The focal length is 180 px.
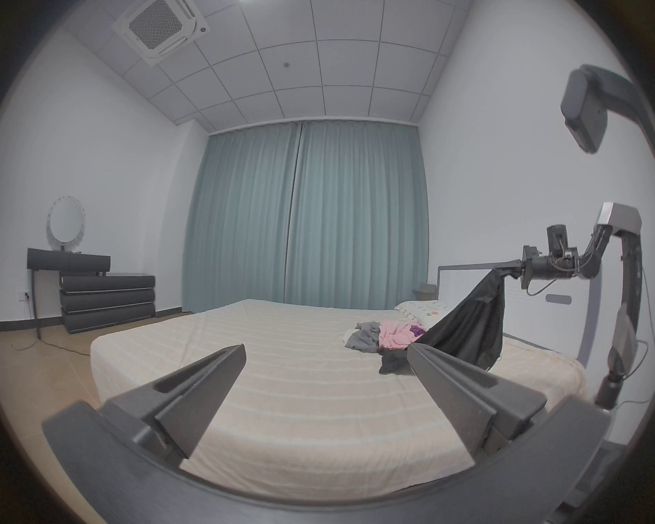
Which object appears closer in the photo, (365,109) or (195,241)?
(365,109)

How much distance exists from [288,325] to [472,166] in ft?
6.052

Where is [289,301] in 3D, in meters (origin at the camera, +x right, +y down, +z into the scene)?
(-0.440, 0.470, 2.018)

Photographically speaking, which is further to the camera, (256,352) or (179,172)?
(179,172)

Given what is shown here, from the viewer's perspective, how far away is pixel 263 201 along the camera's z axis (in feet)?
6.945

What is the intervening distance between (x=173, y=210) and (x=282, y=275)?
182.5cm

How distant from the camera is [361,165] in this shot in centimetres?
205.1

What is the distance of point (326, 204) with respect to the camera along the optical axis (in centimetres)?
205.3

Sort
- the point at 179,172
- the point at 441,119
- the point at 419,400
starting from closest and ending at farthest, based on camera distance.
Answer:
the point at 419,400 → the point at 441,119 → the point at 179,172

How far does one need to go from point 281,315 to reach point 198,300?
1714 mm

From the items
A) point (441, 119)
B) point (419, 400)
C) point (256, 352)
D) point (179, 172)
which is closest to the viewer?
point (419, 400)

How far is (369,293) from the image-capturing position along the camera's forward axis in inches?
77.52

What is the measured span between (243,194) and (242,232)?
533 millimetres

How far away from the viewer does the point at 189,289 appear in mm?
2147

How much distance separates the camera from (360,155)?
2.061 meters

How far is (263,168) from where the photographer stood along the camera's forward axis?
2148 mm

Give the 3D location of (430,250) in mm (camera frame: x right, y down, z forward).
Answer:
(1212, -134, 1886)

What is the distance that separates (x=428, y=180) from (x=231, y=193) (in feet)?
8.510

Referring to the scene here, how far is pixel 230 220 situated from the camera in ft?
7.027

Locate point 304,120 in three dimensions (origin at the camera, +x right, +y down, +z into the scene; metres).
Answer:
(-0.332, -2.049, 2.130)

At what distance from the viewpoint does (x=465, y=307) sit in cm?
42.4

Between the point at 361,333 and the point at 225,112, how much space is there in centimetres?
318.4
